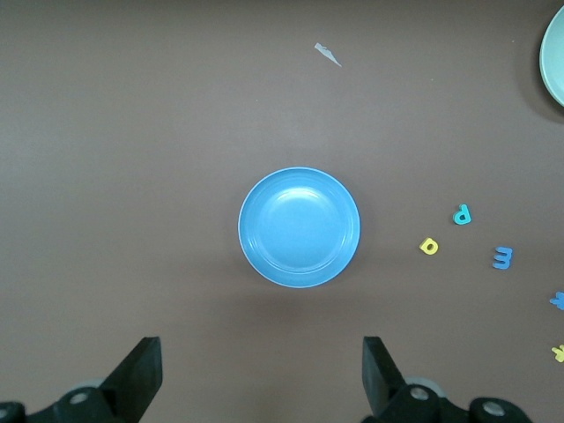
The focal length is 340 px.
I can touch the blue plate at (298, 216) with my fingertips by moving 3.2 cm right, 2.5 cm up and 41.0 cm forward.
